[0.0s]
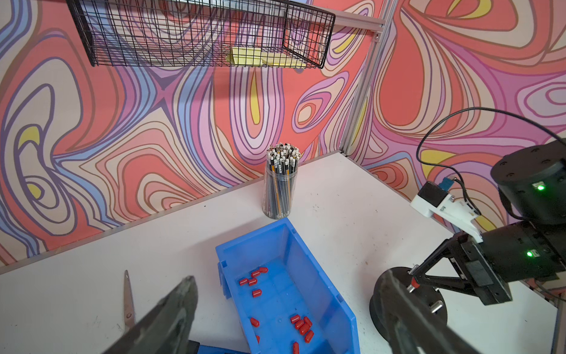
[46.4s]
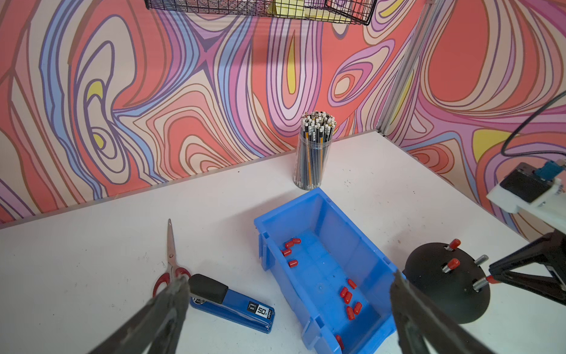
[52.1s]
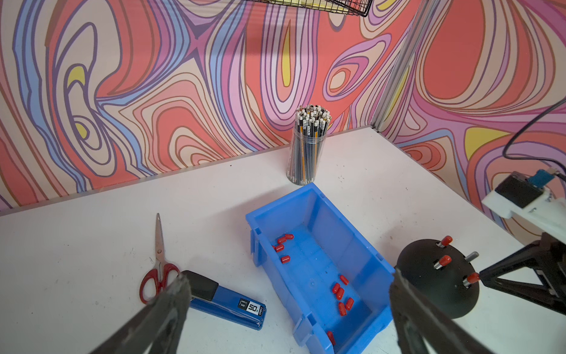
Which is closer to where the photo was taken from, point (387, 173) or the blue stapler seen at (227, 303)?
The blue stapler seen at (227, 303) is closer.
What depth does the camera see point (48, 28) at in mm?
It's 326 millimetres away.
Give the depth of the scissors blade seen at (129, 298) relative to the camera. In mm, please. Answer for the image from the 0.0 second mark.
394 millimetres or so.
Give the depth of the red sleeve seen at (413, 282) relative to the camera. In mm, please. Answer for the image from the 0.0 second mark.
Its depth is about 345 millimetres.
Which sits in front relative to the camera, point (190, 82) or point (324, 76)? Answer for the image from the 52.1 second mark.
That's point (190, 82).
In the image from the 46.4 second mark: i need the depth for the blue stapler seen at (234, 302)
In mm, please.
The blue stapler seen at (234, 302) sits about 328 millimetres away.
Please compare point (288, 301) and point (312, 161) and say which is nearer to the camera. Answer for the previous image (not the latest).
Point (288, 301) is the nearer one.
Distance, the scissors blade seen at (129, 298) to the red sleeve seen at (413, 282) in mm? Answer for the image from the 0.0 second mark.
Estimated: 519 millimetres.
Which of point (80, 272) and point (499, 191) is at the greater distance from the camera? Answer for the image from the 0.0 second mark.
point (80, 272)
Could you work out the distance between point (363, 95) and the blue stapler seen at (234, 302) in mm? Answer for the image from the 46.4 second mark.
Roughly 717 millimetres.
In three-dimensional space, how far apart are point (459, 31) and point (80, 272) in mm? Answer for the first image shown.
It's about 1048 millimetres.
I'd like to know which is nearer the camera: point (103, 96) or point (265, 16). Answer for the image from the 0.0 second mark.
Closer: point (103, 96)
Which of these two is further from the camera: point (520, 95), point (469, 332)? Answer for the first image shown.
Point (520, 95) sits farther back.
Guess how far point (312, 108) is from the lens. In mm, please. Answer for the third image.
Close to 458 millimetres.
